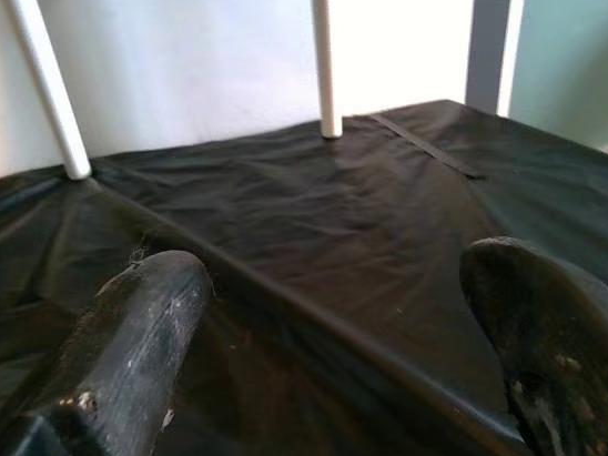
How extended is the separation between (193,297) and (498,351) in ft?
0.198

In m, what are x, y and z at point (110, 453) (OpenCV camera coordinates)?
(-0.026, 0.031, 0.061)

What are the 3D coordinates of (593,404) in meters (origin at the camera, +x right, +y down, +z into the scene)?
(0.039, 0.024, 0.062)

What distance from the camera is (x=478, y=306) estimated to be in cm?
9.3

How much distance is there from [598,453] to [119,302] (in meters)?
0.073

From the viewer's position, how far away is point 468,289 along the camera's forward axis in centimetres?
9.7

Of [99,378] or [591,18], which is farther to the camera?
[591,18]

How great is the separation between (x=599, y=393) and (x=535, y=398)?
0.55 inches

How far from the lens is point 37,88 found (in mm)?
479

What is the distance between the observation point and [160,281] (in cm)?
7.9

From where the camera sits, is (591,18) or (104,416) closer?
(104,416)

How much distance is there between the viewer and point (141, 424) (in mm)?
67

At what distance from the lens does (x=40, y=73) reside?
474mm

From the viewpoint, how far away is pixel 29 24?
45.4 centimetres

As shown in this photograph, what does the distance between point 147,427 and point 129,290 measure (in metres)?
0.022

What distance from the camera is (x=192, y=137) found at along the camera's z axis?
1.992 feet

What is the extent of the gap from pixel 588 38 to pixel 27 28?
89.4cm

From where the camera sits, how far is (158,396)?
0.238 feet

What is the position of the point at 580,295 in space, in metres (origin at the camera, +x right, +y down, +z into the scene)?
(0.041, 0.010, 0.066)
